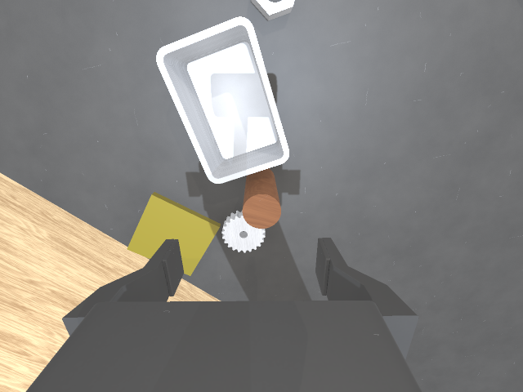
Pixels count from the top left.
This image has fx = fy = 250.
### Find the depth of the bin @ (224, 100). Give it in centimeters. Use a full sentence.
Looking through the camera, the bin @ (224, 100) is about 26.7 centimetres away.

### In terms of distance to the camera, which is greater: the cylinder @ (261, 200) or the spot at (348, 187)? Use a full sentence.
Of the cylinder @ (261, 200) and the spot at (348, 187), the one with the larger depth is the spot at (348, 187).

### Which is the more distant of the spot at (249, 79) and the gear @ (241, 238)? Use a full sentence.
Of the spot at (249, 79) and the gear @ (241, 238), the more distant from the viewpoint is the gear @ (241, 238).

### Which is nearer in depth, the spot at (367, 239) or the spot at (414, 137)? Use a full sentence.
In the comparison between the spot at (367, 239) and the spot at (414, 137), the closer to the camera is the spot at (414, 137).

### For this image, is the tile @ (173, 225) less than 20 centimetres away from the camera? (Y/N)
N

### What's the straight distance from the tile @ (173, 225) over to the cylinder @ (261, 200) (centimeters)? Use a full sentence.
A string stretched from the tile @ (173, 225) to the cylinder @ (261, 200) would measure 15.5 centimetres.

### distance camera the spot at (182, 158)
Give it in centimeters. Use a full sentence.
In camera coordinates, the spot at (182, 158) has a depth of 29.4 centimetres.

